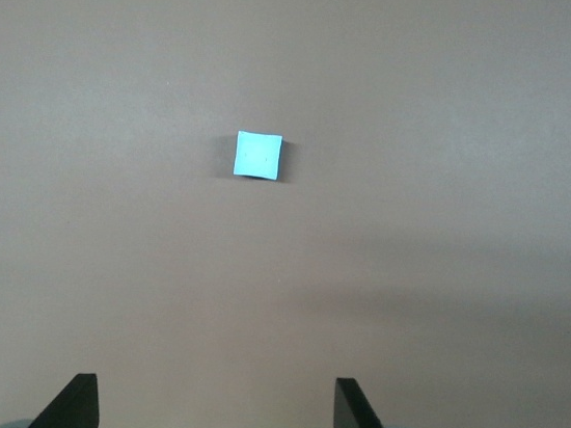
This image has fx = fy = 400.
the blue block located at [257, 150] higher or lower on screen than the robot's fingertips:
higher
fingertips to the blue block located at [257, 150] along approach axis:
40.6 centimeters
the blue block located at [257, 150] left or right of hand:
right
